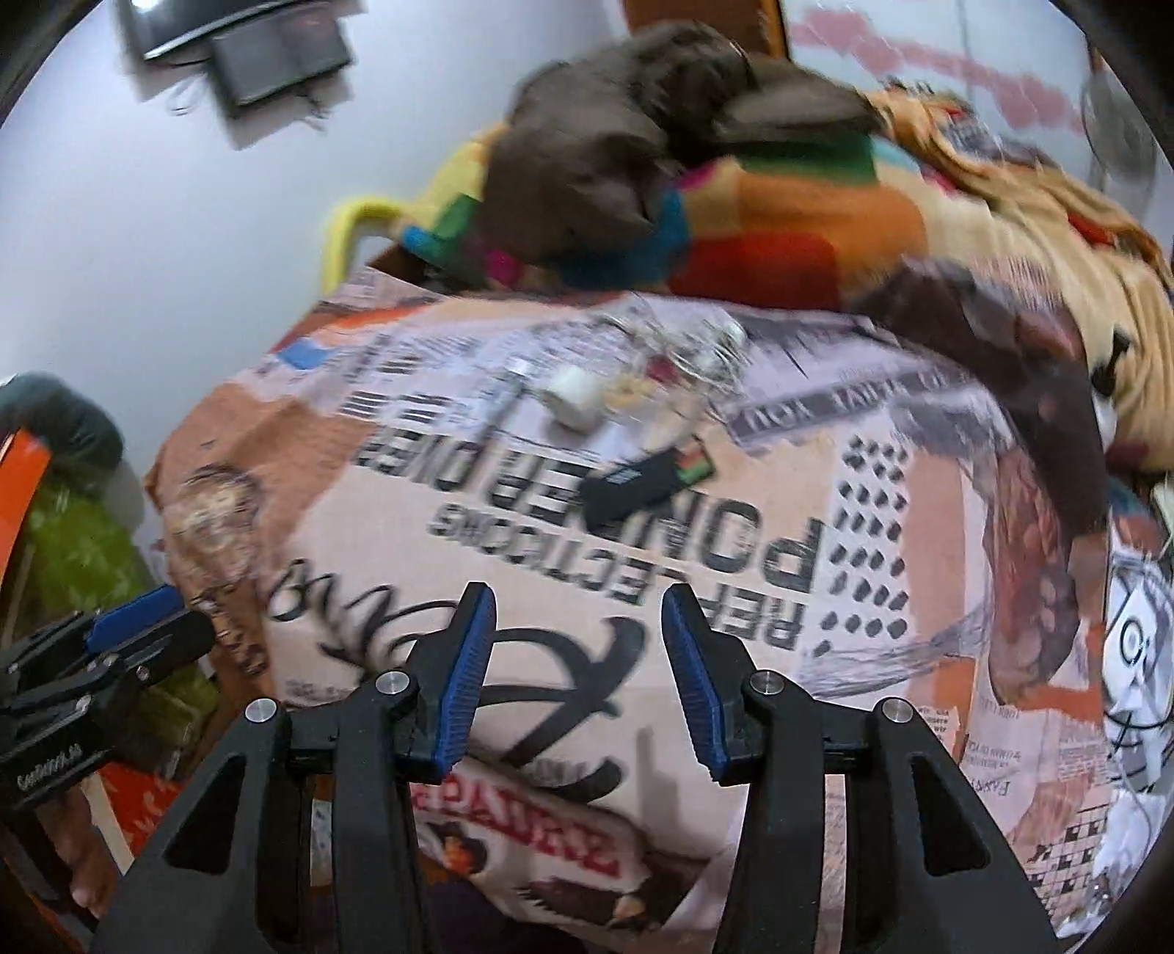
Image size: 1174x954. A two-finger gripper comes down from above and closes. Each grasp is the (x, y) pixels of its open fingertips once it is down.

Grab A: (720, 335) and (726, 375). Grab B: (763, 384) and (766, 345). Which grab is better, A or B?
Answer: A

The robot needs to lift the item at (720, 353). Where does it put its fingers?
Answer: [[679, 358], [769, 350]]

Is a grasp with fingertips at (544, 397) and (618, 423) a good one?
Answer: Yes

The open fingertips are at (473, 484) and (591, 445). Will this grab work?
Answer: No

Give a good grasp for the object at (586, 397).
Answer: [[522, 429], [636, 398]]

